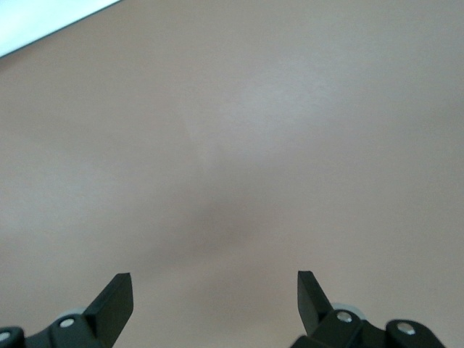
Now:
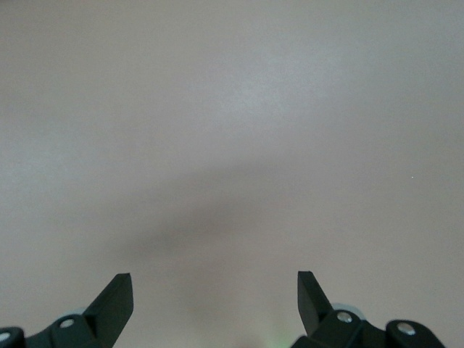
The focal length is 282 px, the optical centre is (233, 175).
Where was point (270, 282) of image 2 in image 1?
[365, 299]
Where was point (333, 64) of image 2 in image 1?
[414, 53]
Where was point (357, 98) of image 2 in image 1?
[445, 87]
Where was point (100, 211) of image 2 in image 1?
[174, 240]
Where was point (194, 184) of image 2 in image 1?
[273, 201]
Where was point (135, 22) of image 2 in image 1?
[196, 38]
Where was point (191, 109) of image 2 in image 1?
[263, 122]
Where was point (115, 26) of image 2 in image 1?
[176, 46]
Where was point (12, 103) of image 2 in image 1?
[78, 138]
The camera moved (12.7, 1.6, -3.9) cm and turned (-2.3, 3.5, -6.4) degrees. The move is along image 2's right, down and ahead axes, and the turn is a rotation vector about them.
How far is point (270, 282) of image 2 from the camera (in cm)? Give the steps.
Match in image 1: (365, 299)
Lens distortion: small
Corrected for the turn = (365, 299) rotated by (2.3, -3.5, 6.4) degrees = (329, 295)
Parallax in x = 329 − 270 = 59 px
Pixels from centre = 329 − 233 = 96 px
Depth = (focal length × move right − pixels from centre × move ahead) / parallax = (282 × 12.7 − 96 × (-3.9)) / 59 = (3581.4 − (-374.4)) / 59 = 3955.8 / 59 = 67.0 cm
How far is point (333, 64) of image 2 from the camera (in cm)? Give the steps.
Match in image 1: (414, 53)
Lens distortion: small
Corrected for the turn = (414, 53) rotated by (2.3, -3.5, 6.4) degrees = (406, 64)
Parallax in x = 406 − 333 = 73 px
Pixels from centre = 406 − 233 = 173 px
Depth = (focal length × move right − pixels from centre × move ahead) / parallax = (282 × 12.7 − 173 × (-3.9)) / 73 = (3581.4 − (-674.7)) / 73 = 4256.1 / 73 = 58.3 cm
